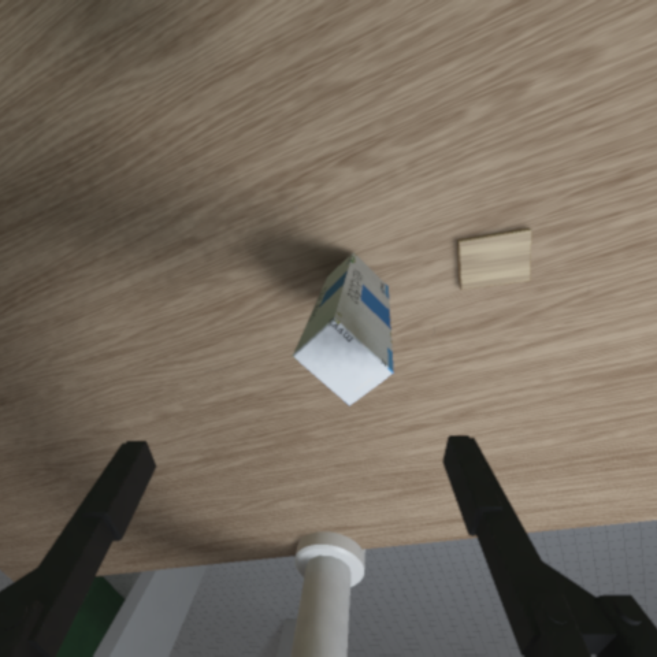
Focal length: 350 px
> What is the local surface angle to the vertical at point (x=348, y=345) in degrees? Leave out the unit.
89
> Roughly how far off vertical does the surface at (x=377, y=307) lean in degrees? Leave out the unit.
0
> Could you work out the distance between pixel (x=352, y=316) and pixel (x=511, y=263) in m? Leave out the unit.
0.154
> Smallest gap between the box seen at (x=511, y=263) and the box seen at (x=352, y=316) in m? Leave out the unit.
0.056
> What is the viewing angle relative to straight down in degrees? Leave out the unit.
27
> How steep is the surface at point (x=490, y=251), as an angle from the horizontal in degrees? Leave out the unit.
0
